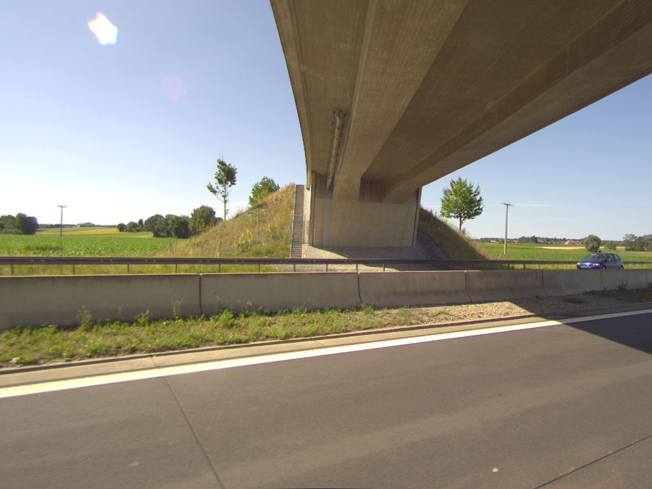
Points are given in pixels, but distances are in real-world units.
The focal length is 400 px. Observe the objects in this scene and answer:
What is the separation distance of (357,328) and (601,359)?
12.3 feet

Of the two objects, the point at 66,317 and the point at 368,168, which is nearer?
the point at 66,317

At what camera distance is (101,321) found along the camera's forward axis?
6.25m

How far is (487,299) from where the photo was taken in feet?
35.7

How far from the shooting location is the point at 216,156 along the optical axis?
121 ft

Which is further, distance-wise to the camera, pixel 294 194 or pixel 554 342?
pixel 294 194

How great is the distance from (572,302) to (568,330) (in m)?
4.68

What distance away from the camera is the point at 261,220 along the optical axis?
3367cm

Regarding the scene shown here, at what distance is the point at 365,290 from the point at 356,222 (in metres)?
24.1

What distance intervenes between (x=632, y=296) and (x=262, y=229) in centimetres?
2478

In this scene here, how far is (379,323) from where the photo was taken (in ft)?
25.4

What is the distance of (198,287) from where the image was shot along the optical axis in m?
7.27

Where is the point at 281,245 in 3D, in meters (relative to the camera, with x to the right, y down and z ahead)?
(-3.40, 0.09, 30.56)

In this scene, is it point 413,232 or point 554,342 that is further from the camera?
point 413,232

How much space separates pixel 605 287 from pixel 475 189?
29.6 meters

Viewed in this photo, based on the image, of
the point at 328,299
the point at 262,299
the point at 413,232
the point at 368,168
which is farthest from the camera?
the point at 413,232

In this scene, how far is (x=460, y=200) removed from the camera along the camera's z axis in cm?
4301

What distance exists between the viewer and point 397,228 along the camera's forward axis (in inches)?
1397

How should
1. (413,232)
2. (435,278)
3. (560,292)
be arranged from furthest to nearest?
(413,232) > (560,292) > (435,278)

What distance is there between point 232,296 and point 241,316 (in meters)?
0.57

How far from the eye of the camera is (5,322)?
5.76 m

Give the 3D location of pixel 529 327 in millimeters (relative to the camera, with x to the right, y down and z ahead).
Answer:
(4037, 1577, 7941)

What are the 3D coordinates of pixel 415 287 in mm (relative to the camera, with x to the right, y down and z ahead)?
(2233, 1033, 9968)
